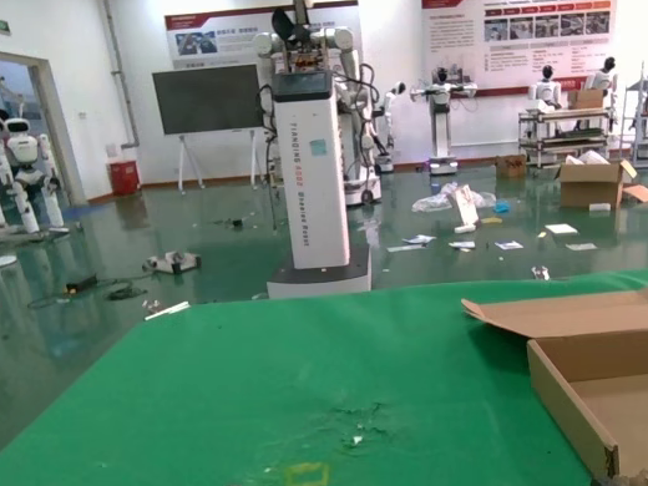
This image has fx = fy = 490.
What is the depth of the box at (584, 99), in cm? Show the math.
True size ≈ 36.9 cm
Edges: (568, 100), (603, 98)
Size in the image = √((603 - 568)² + (100 - 98)²) = 35 px
Depth = focal length × true size / size in the image = 490 × 36.9 / 35 = 516.6 cm
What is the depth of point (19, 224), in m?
4.871
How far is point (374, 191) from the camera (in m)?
4.969
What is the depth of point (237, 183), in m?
6.413
